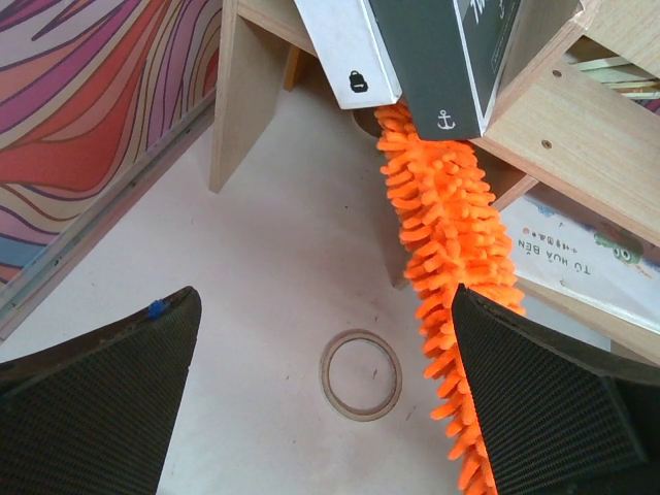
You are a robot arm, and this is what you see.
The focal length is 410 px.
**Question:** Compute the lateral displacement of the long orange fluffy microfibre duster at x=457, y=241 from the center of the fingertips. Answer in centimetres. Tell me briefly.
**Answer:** Should be 8.9 centimetres right.

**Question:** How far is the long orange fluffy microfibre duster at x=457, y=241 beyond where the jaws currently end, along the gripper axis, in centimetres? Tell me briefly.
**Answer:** That'd be 9.7 centimetres.

